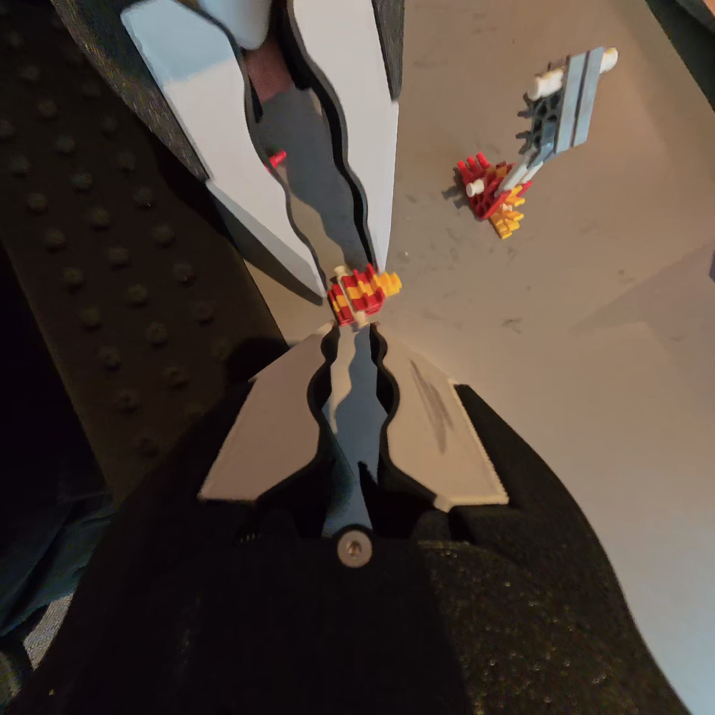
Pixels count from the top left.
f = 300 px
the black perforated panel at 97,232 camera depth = 0.145 metres
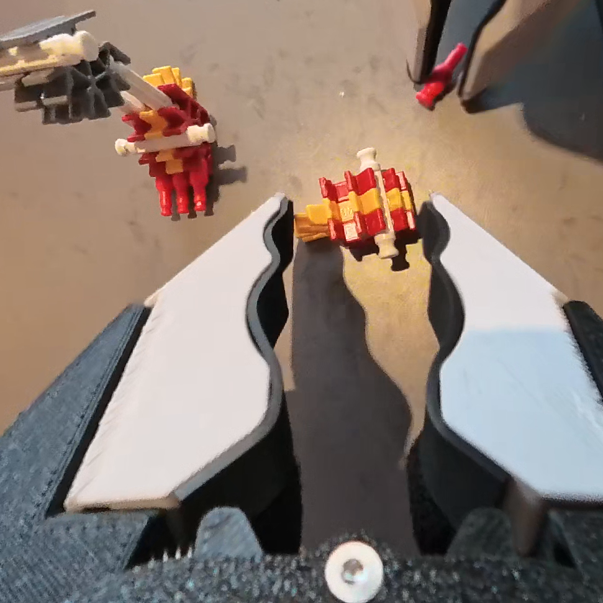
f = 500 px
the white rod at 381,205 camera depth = 0.141 metres
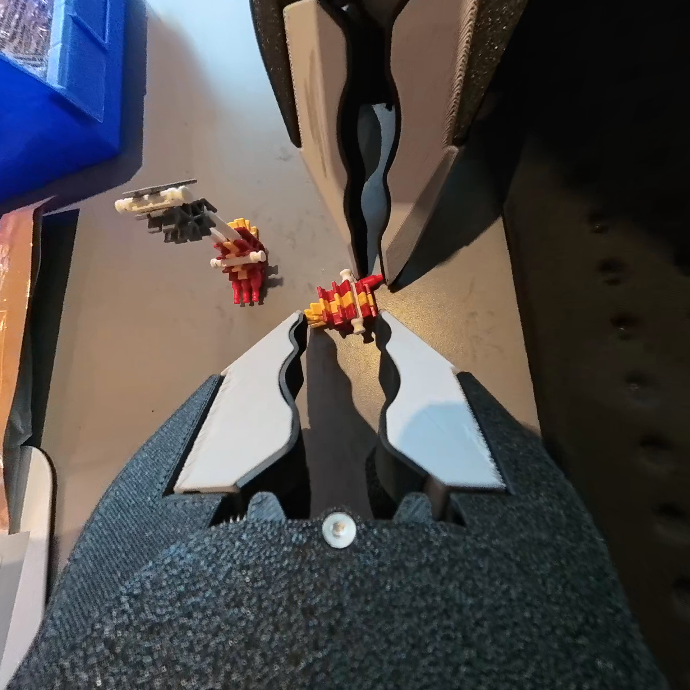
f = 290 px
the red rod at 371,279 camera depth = 0.151 metres
